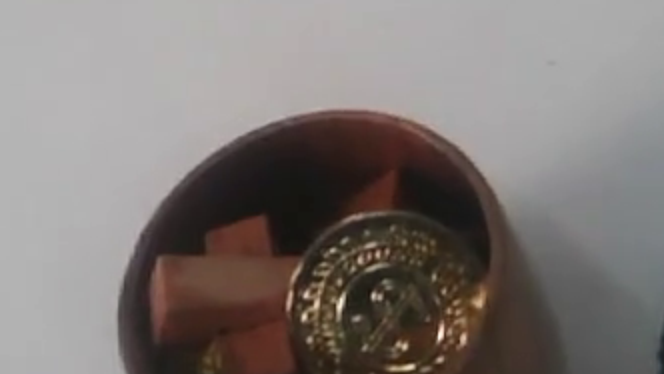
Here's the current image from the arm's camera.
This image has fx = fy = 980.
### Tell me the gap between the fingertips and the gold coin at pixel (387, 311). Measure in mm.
~39mm

